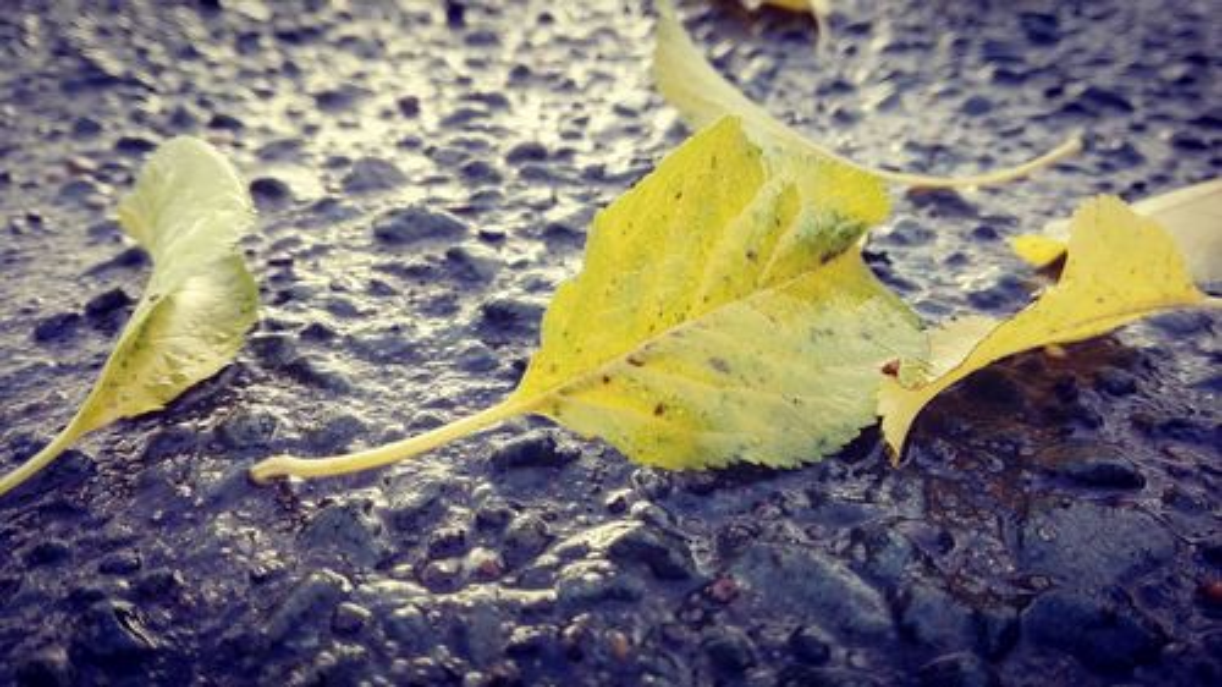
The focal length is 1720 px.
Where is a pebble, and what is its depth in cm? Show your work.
Location: (817, 590)
Opposite edges: (741, 556), (893, 627)
Size in pixels = √((893 − 741)² + (627 − 556)²) = 168 px
Real size ≈ 1.5 cm
Distance = focal length × real size / size in pixels = 1720 × 1.5 / 168 = 15.4 cm
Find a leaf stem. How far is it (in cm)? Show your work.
Location: (387, 451)
Opposite edges: (255, 480), (531, 407)
Size in pixels = √((531 − 255)² + (480 − 407)²) = 285 px
Real size ≈ 2.8 cm
Distance = focal length × real size / size in pixels = 1720 × 2.8 / 285 = 16.9 cm
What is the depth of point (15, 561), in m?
0.16
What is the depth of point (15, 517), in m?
0.16
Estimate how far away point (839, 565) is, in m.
0.16
